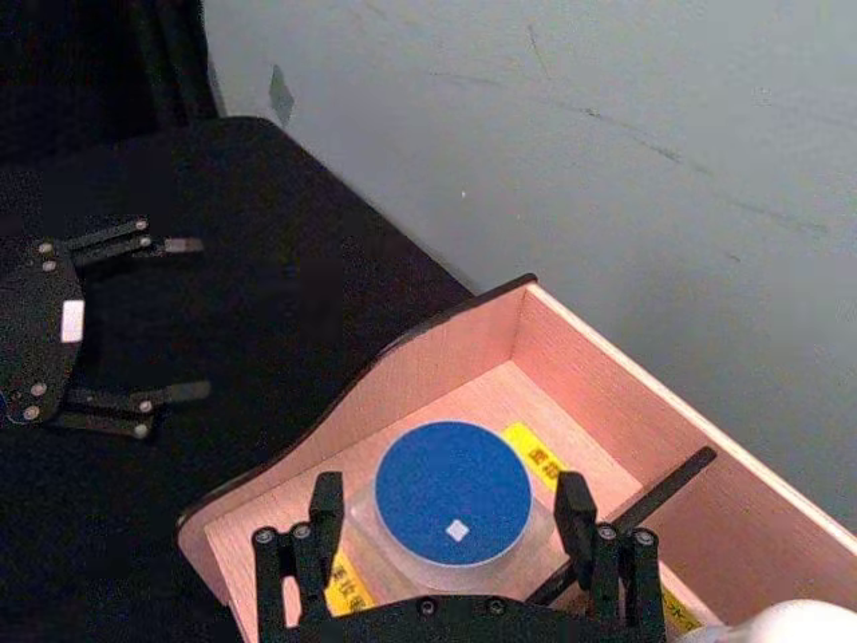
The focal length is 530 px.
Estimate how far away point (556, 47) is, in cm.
29.7
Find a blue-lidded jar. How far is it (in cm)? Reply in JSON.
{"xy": [451, 492], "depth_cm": 17.3}
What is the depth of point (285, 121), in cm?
65.1
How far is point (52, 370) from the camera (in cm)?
22.0
